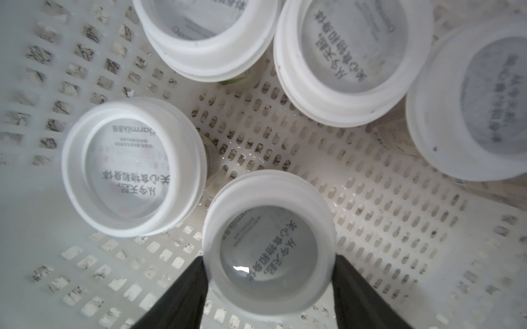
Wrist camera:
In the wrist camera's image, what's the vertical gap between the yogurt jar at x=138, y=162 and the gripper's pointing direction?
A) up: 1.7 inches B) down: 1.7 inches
A) up: 1.7 inches

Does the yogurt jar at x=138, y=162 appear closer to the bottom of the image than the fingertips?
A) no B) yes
A) no

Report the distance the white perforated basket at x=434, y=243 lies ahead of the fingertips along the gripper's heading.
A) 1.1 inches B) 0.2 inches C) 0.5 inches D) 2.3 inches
D) 2.3 inches

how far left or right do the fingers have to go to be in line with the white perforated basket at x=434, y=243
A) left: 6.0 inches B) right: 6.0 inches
B) right: 6.0 inches

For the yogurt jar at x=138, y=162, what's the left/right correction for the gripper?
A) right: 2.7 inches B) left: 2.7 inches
B) left: 2.7 inches

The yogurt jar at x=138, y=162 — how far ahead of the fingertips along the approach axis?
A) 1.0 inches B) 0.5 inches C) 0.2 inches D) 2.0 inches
A) 1.0 inches

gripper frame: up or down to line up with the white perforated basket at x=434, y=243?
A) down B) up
A) down

